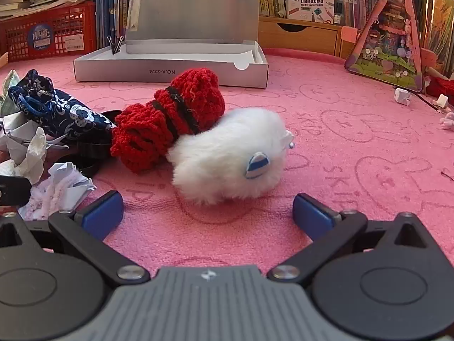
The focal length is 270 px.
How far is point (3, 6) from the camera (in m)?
0.545
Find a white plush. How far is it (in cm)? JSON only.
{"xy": [230, 155], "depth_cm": 14.4}
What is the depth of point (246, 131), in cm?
15.3
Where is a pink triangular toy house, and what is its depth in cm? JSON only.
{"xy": [390, 38], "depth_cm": 42.1}
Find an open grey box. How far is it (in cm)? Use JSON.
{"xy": [173, 66], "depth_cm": 35.4}
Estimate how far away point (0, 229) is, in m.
0.063
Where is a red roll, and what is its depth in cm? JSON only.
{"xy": [170, 123], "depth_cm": 17.4}
